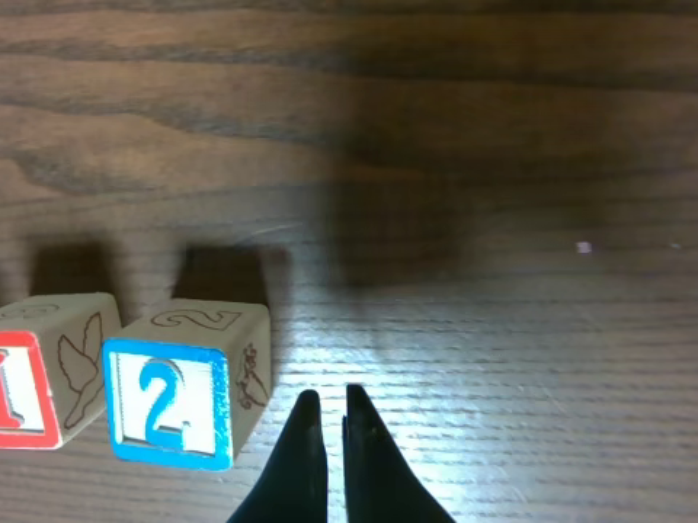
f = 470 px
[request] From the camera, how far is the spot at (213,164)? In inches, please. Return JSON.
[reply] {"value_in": 4.7}
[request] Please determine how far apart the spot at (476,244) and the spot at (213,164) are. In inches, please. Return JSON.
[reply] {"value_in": 2.7}
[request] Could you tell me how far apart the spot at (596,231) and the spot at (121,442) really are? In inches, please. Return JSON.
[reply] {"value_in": 4.7}
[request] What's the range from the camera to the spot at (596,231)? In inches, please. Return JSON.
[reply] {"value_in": 4.4}
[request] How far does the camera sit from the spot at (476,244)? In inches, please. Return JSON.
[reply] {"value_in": 4.5}
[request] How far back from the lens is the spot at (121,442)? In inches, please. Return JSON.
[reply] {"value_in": 4.1}
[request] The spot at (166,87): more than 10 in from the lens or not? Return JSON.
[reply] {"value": false}
